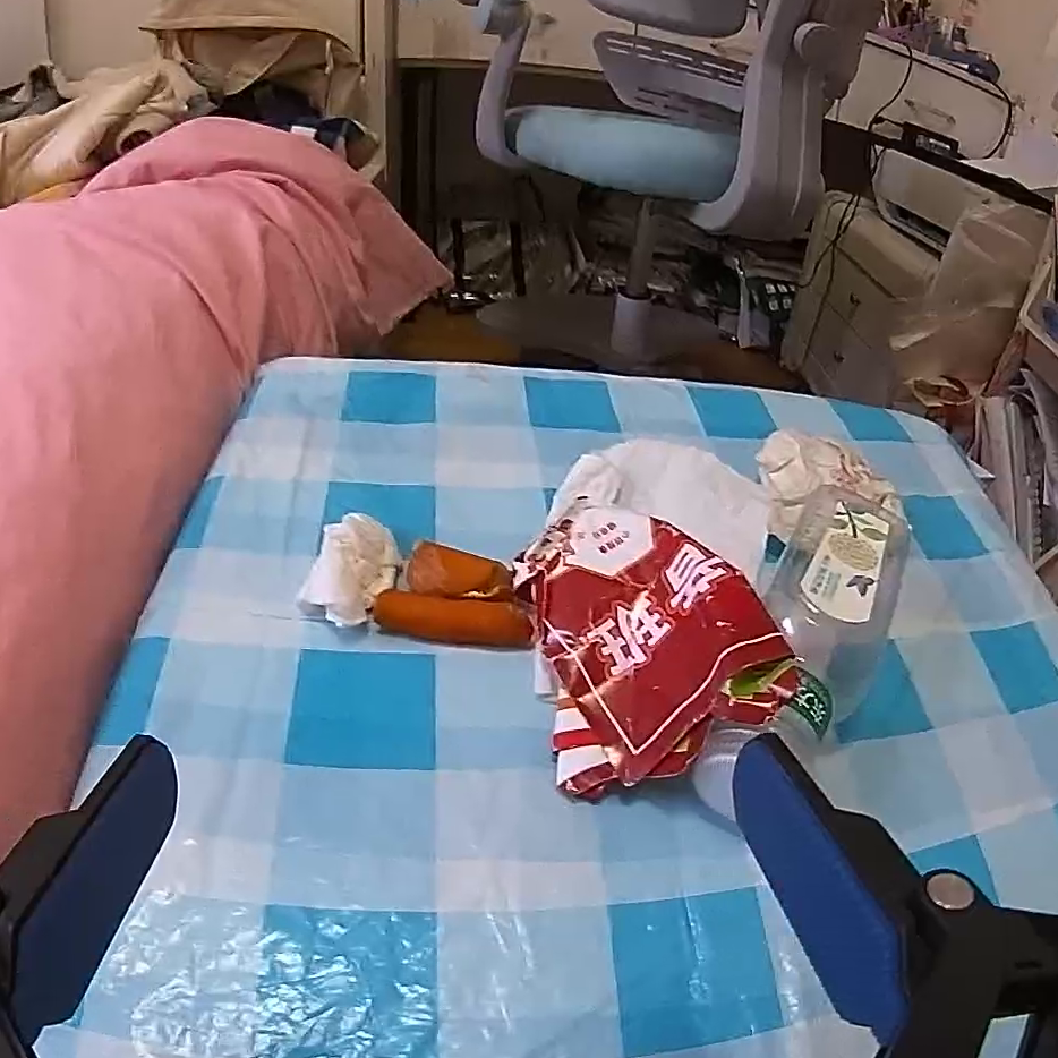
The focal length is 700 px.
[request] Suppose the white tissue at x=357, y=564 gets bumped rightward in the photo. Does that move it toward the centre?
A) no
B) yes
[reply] B) yes
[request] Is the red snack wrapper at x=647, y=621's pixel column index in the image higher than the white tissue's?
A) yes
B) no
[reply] A) yes
